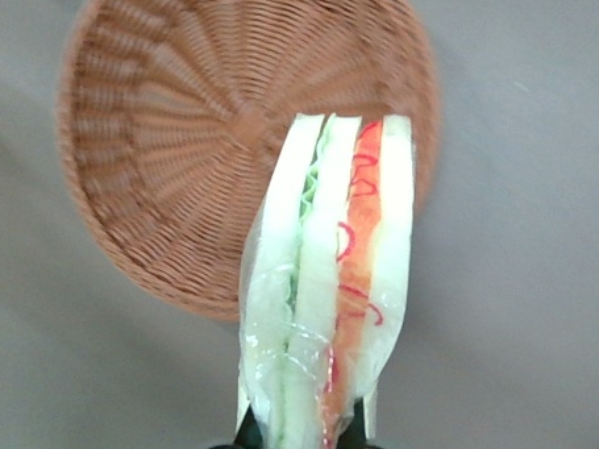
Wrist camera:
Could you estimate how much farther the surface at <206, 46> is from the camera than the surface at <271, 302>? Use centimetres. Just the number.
29.5
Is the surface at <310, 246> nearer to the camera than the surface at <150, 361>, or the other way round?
surface at <310, 246>
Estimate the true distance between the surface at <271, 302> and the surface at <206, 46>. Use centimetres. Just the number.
34.4
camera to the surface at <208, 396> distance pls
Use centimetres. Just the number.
46.4
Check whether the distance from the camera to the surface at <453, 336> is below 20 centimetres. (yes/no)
no
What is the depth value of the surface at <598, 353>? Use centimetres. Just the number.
37.8
